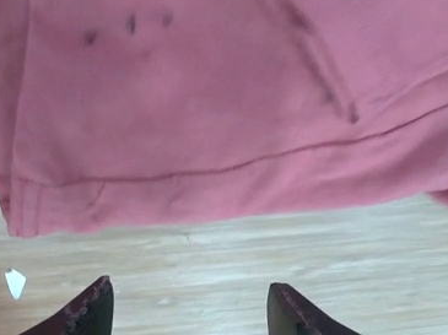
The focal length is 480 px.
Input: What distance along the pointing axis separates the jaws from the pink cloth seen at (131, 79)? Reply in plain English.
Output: Approx. 8.2cm.
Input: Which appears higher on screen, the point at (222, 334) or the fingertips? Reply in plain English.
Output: In the picture, the fingertips appear higher than the point at (222, 334).
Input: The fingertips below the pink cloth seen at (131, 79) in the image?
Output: Yes.
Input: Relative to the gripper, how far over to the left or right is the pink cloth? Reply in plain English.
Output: For the pink cloth: 2.4cm to the left.
